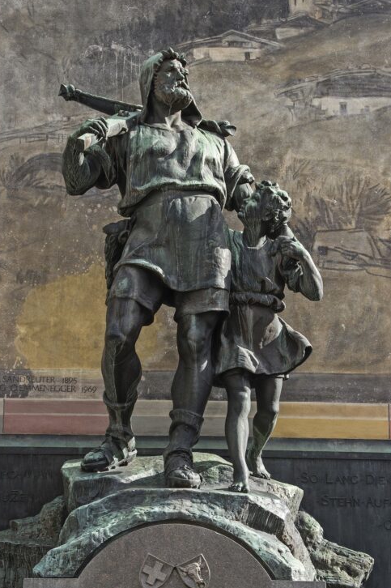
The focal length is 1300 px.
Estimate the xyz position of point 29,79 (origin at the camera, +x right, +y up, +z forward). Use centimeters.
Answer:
(-120, 154, 942)

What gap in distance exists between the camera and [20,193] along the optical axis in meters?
9.14

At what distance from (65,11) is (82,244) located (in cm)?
181

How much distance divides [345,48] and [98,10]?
72.1 inches

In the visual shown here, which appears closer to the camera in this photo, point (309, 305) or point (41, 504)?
point (41, 504)

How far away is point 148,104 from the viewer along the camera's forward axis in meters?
6.98

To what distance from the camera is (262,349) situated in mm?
6629

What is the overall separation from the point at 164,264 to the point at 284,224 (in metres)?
0.69

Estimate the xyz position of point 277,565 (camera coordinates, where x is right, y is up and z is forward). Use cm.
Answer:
(35, -117, 555)

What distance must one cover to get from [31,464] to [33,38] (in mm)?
3394

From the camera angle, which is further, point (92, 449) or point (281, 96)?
point (281, 96)

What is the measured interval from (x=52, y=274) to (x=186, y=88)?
7.99ft

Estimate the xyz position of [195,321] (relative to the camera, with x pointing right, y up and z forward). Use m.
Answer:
(0.00, -0.14, 6.45)

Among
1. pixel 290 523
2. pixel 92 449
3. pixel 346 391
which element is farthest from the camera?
pixel 346 391

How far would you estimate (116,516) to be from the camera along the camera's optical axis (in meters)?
5.81

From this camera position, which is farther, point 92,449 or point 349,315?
point 349,315

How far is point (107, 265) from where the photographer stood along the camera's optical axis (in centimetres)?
678

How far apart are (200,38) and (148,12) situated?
43cm

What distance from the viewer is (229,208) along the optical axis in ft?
23.6

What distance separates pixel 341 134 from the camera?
938 centimetres

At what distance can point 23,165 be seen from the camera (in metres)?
9.19

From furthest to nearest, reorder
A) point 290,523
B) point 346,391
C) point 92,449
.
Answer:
point 346,391 > point 92,449 > point 290,523

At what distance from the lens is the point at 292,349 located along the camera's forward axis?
668 cm
